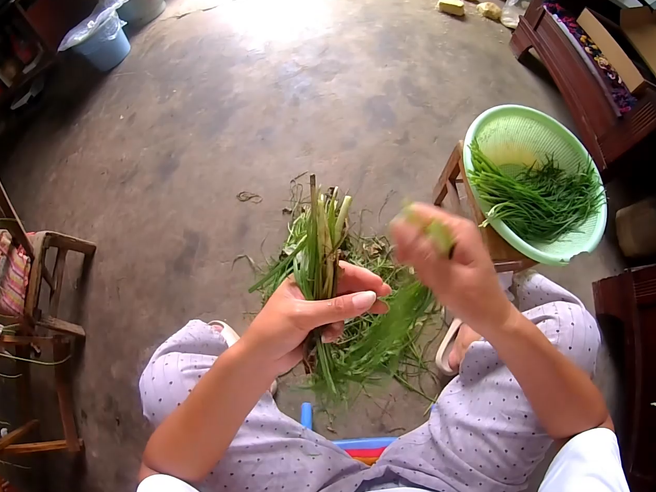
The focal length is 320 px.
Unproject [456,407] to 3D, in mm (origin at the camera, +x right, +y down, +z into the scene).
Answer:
(205, 254, 435)

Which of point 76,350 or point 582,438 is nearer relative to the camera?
point 582,438

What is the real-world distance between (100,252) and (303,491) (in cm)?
99.5

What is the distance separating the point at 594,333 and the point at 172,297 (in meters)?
0.98

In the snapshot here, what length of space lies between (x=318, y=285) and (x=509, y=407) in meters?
0.31

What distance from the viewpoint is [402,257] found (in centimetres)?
22.6

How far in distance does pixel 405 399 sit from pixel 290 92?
3.397 feet

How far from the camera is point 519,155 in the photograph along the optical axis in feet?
2.02

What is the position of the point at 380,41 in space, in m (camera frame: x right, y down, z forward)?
(0.198, -0.818, 1.076)

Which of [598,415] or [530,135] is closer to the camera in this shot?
[598,415]

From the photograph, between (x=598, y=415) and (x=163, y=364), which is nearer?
(x=598, y=415)

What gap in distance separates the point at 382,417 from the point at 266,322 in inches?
25.56

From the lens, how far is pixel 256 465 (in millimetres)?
347

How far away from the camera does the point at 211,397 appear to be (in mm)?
260

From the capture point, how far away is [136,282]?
34.42 inches

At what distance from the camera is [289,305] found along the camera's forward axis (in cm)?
25.4

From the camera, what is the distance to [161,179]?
961 mm

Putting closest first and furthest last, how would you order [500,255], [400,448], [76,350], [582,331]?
[582,331] → [400,448] → [500,255] → [76,350]

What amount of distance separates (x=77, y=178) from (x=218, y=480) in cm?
127.2

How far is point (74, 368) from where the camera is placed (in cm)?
80.5

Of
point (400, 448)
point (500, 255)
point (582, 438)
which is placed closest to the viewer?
point (582, 438)

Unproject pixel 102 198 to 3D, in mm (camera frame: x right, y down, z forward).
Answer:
(-831, -193, 963)

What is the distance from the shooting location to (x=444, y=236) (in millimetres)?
221
